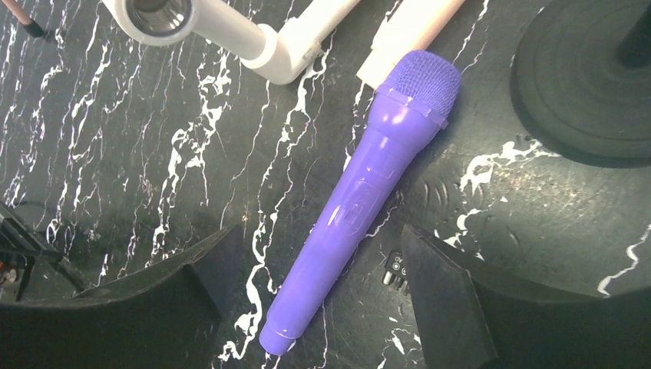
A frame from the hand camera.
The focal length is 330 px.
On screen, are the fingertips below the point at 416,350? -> No.
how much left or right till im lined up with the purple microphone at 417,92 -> 5.5 centimetres right, roughly.
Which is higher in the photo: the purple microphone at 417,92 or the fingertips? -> In the photo, the purple microphone at 417,92 appears higher than the fingertips.
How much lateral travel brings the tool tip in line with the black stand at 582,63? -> About 14.1 centimetres right, I think.
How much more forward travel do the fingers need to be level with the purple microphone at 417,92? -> The purple microphone at 417,92 is 8.0 centimetres ahead.
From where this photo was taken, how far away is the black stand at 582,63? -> That's 17.8 centimetres.
